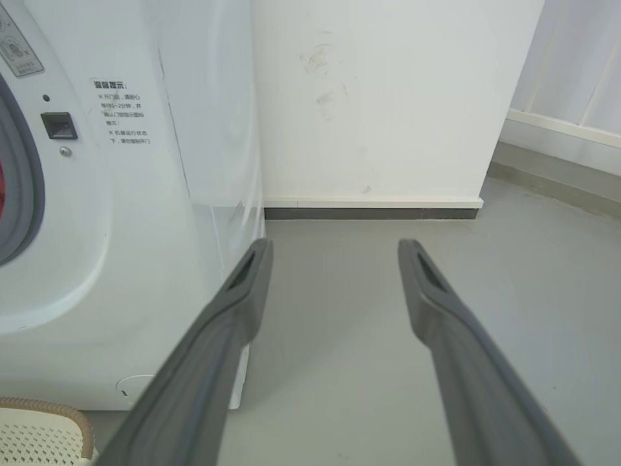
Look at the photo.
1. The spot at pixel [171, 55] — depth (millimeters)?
Somewhere near 243 millimeters.
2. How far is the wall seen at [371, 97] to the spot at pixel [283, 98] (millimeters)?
223 millimeters or so.
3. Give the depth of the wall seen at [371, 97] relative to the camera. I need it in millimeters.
796 millimeters, roughly.
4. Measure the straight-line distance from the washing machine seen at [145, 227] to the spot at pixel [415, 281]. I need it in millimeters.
I get 281 millimeters.
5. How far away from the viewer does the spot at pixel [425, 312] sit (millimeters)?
Roughly 86 millimeters from the viewpoint.
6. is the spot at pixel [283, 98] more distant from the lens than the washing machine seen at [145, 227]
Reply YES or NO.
YES.
